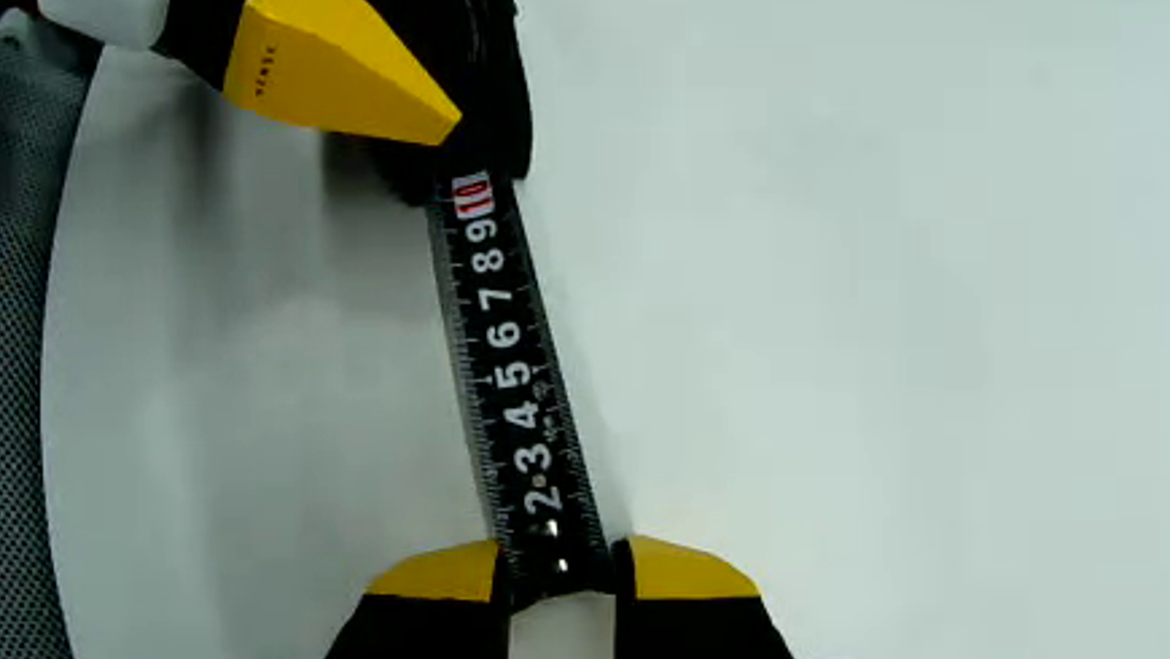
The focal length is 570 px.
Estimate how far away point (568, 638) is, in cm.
11.6
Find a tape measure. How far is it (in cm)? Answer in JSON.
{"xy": [536, 488], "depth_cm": 11.1}
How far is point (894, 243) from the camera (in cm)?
14.5
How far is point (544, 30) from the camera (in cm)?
18.0
